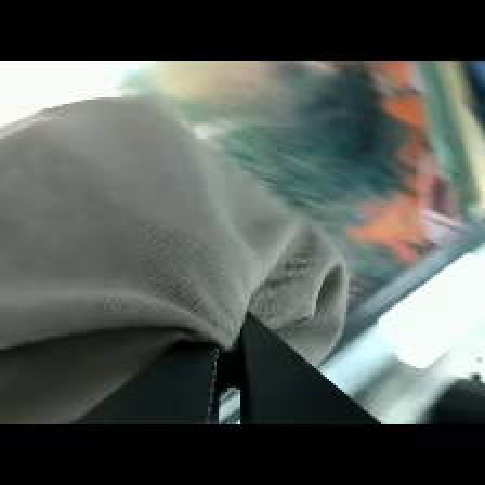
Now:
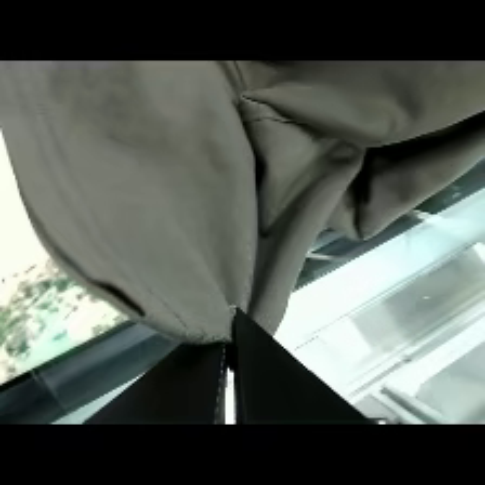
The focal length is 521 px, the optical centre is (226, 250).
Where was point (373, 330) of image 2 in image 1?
out of view
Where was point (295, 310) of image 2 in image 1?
out of view
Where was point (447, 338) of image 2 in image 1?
out of view
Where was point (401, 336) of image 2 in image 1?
out of view
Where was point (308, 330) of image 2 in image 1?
out of view
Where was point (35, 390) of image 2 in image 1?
out of view
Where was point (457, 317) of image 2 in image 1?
out of view
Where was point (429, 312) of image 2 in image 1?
out of view
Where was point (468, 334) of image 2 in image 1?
out of view
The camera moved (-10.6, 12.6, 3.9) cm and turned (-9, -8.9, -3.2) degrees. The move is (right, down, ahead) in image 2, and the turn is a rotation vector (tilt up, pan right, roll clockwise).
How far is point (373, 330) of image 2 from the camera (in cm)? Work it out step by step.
In image 1: out of view, so can't triangulate
Depth by eye: about 38.3 cm
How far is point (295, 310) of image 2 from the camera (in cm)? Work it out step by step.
In image 1: out of view, so can't triangulate
Depth by eye: about 35.1 cm
